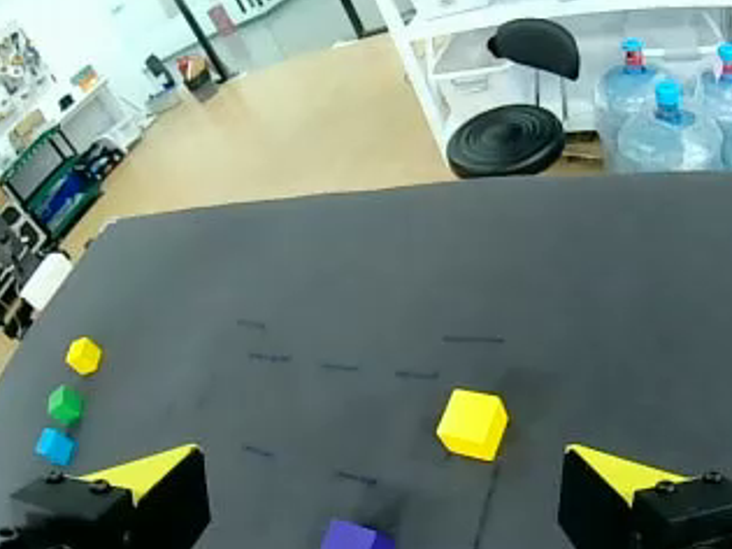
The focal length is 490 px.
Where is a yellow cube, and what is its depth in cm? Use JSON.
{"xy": [475, 419], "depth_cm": 27.4}
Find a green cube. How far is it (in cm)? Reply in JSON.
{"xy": [68, 408], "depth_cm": 45.3}
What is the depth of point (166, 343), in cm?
49.6
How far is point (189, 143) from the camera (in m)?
3.567
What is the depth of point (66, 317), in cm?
66.0
